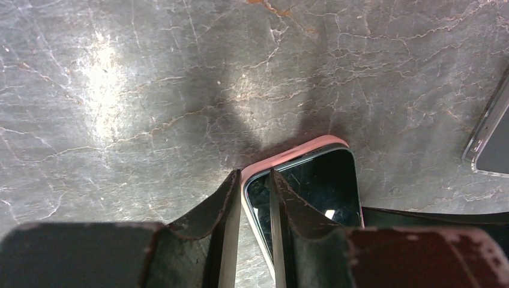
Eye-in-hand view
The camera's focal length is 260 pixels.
> What's the sideways correction so the jaws line up with the phone located at x=315, y=166?
The side-to-side move that centers the gripper on the phone located at x=315, y=166 is 3.6cm to the right.
> Give the along-axis distance from the fingertip plane to the phone located at x=315, y=166.
The axial distance from the jaws to the phone located at x=315, y=166 is 0.9cm.
